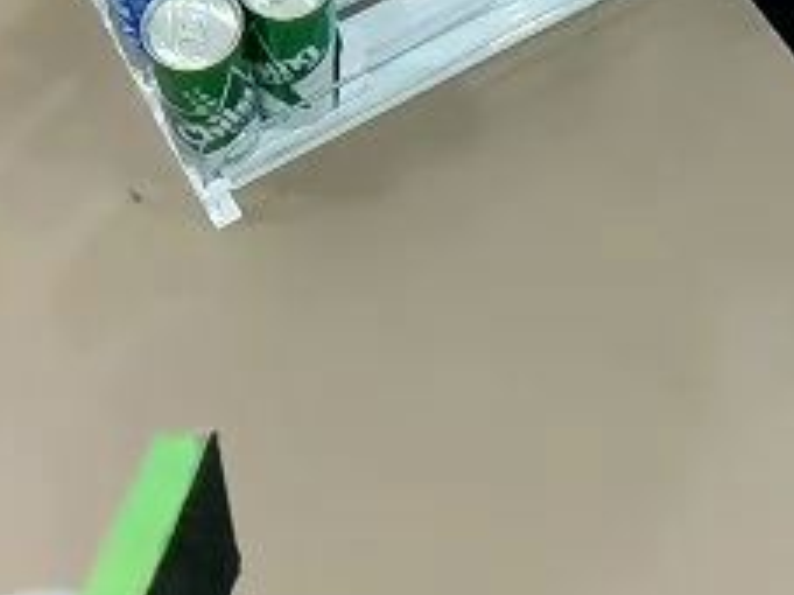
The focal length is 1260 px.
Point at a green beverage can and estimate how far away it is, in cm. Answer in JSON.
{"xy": [190, 29], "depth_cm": 61.7}
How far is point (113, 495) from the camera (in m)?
0.650
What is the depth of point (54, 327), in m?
0.685
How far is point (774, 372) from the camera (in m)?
0.723
